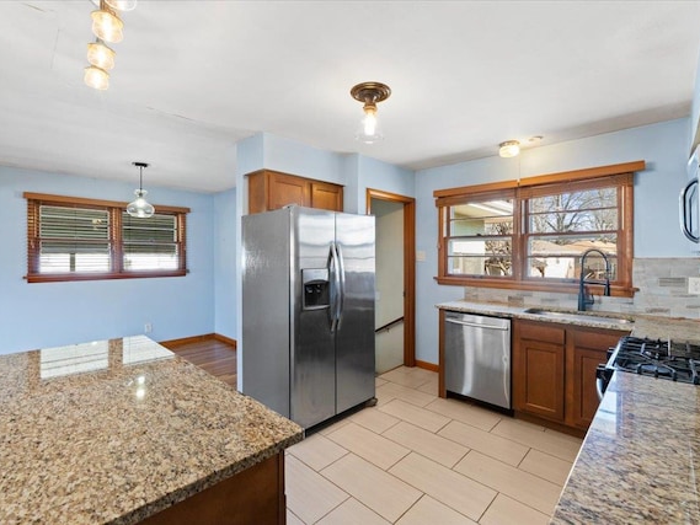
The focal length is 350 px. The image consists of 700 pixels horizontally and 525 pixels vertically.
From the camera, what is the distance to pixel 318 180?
10.8ft

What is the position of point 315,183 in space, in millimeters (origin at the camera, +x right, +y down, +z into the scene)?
(-321, -748, 3302)

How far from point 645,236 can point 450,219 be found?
1718 mm

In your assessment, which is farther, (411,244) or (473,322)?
(411,244)

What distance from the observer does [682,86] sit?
2.03 m

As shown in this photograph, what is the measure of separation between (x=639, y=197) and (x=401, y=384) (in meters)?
2.68

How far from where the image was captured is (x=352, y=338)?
9.67 ft

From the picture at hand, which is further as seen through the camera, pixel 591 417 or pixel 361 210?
pixel 361 210

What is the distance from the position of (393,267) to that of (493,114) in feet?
7.67

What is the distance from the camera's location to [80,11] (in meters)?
1.50

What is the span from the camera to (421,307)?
4.07 metres

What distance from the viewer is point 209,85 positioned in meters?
2.12

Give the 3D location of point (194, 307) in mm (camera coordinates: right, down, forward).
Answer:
(-2412, 711, 5513)

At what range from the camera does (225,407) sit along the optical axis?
42.4 inches

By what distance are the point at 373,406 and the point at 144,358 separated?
6.85 ft

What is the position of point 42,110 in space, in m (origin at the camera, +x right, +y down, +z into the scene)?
(-2.16, -1.07, 2.52)

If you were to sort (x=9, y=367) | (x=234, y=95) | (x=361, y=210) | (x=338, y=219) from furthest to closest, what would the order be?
(x=361, y=210)
(x=338, y=219)
(x=234, y=95)
(x=9, y=367)

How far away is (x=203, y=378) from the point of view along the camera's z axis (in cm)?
135

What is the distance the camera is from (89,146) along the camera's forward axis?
3.35 m

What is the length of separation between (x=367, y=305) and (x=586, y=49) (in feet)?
7.40

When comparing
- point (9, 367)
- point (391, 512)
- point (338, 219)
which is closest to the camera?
point (9, 367)

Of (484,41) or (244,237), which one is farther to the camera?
(244,237)

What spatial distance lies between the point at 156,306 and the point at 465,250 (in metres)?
4.35
